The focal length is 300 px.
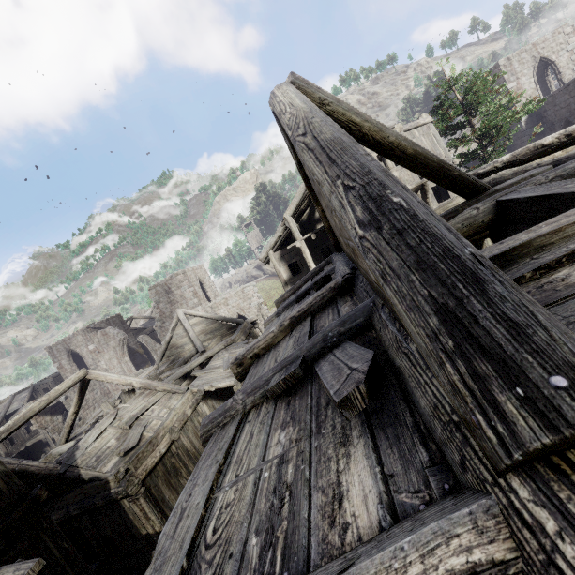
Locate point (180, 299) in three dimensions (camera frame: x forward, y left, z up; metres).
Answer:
(31.84, 11.23, -1.24)

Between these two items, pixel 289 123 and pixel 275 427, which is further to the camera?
pixel 289 123

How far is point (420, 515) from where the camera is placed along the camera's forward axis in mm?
1005

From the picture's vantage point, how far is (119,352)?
3373cm

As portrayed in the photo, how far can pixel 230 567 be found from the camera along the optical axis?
1526 millimetres

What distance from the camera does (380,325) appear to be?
247 centimetres

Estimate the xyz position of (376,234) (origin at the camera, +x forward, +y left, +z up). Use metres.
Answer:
(1.51, -0.45, 0.27)

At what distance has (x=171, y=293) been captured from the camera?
3183 centimetres

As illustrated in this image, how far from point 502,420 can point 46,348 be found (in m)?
44.4

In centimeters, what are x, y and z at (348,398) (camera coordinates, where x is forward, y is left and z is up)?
(159, -32, -58)

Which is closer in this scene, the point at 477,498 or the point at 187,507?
the point at 477,498

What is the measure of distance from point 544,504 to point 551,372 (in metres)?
0.32

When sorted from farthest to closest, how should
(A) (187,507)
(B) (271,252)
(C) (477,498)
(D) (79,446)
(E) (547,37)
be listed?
(E) (547,37)
(B) (271,252)
(D) (79,446)
(A) (187,507)
(C) (477,498)

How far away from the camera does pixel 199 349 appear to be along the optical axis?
20854 mm

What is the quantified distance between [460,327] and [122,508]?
13.0 meters

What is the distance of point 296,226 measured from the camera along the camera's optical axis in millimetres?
18431

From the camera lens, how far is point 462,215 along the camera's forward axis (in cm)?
471

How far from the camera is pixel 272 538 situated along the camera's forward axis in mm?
1500

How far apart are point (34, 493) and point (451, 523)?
993cm

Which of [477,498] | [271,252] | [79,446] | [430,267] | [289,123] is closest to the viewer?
[477,498]

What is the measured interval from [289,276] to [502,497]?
20.0 m

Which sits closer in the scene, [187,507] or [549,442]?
[549,442]

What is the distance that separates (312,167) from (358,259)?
1.03m
